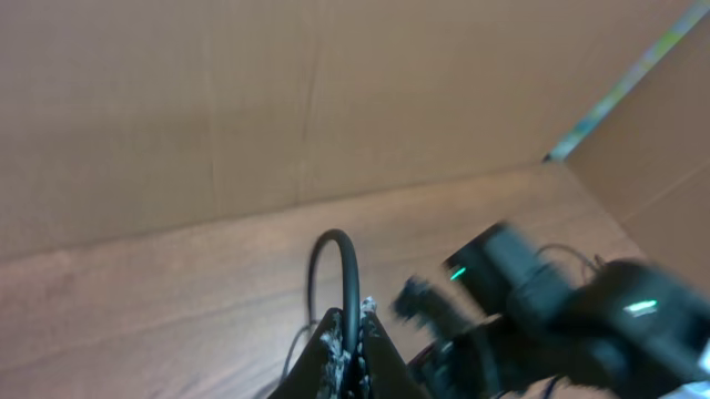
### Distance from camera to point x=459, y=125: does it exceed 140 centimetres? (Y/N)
N.

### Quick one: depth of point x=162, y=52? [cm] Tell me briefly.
I'd say 39.7 centimetres.

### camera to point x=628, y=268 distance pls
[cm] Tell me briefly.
I'd estimate 24.4 centimetres.

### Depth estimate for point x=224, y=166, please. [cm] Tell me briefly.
Around 56.3 centimetres.

